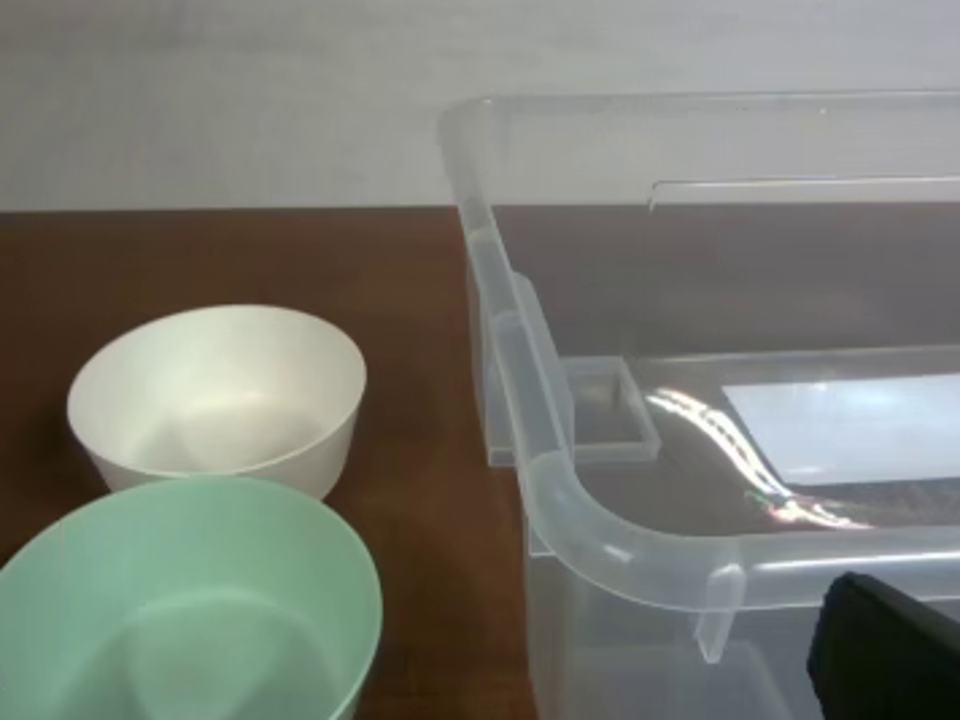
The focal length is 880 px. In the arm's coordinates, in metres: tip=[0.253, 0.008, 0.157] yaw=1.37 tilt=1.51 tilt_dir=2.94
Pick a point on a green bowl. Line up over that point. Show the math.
Green bowl: at (176, 637)
Spot straight below the gripper: below the picture
Gap right in the picture ≈ -0.079 m
Gap up in the picture ≈ 0.139 m
Picture right, in the arm's axes = (cos(yaw), sin(yaw)) = (cos(1.37), sin(1.37)) = (0.199, 0.980)
Picture up, in the arm's axes = (-sin(yaw), cos(yaw)) = (-0.980, 0.199)
Move = gap right · picture right + gap up · picture up = -0.079 · (0.199, 0.980) + 0.139 · (-0.980, 0.199) = (-0.152, -0.050) m
Goal = tip + move = (0.253, 0.008) + (-0.152, -0.050) = (0.101, -0.042) m
Distance to move = √((-0.152)² + (-0.050)²) = 0.160 m
Lined up before moving (within 0.02 m)? 0.160 ≥ 0.02, so no
